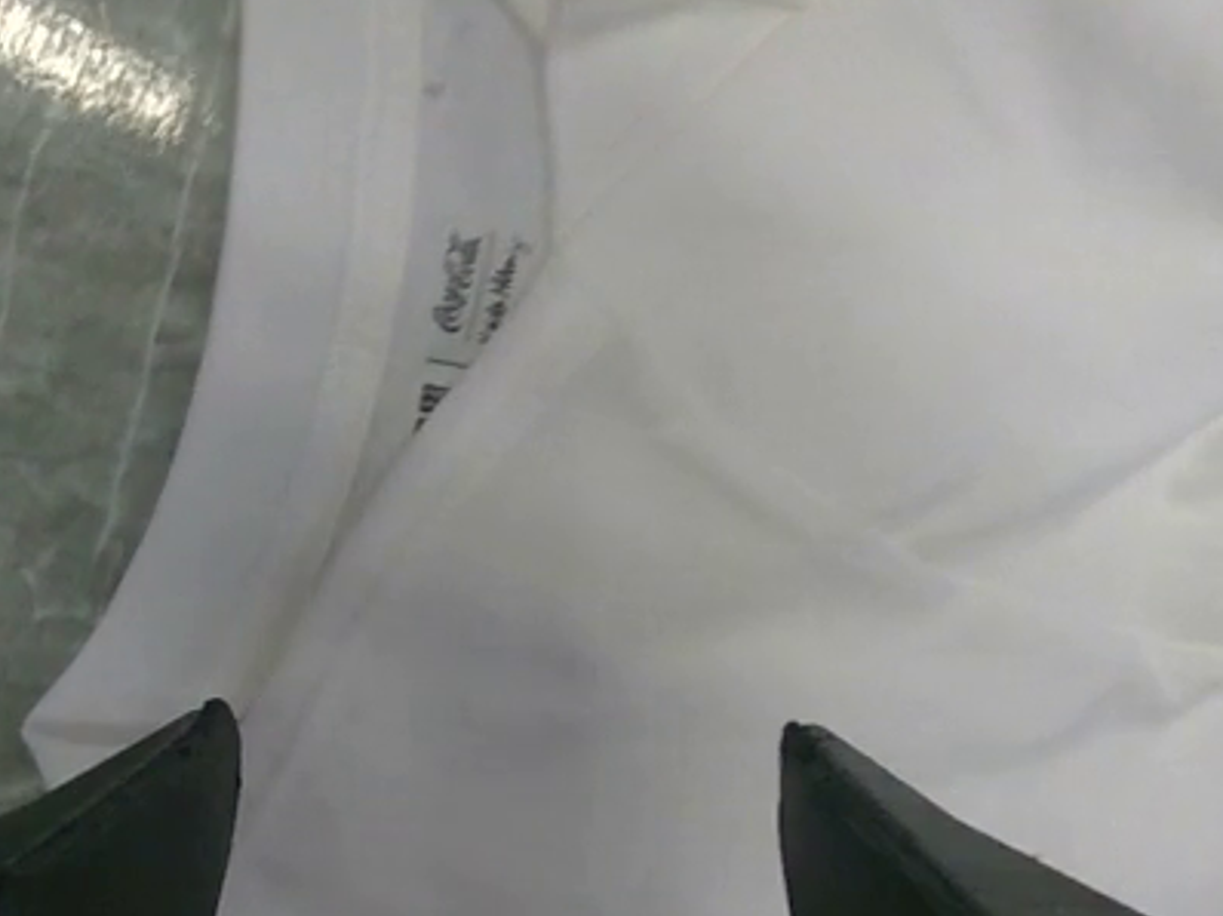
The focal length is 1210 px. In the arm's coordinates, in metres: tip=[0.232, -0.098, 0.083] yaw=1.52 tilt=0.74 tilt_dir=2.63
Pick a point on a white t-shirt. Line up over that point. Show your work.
White t-shirt: at (1009, 379)
Where the gripper would land: (362, 609)
Offset right in the picture ≈ 0.139 m
Offset up in the picture ≈ 0.040 m
Picture right, in the arm's axes = (cos(yaw), sin(yaw)) = (cos(1.52), sin(1.52)) = (0.051, 0.999)
Picture up, in the arm's axes = (-sin(yaw), cos(yaw)) = (-0.999, 0.051)
Move = offset right × picture right + offset up × picture up = 0.139 × (0.051, 0.999) + 0.040 × (-0.999, 0.051) = (-0.033, 0.141) m
New position = tip + move = (0.232, -0.098) + (-0.033, 0.141) = (0.199, 0.043) m
Distance to move = √((-0.033)² + 0.141²) = 0.145 m
Lined up before moving (within 0.02 m)? 0.145 ≥ 0.02, so no
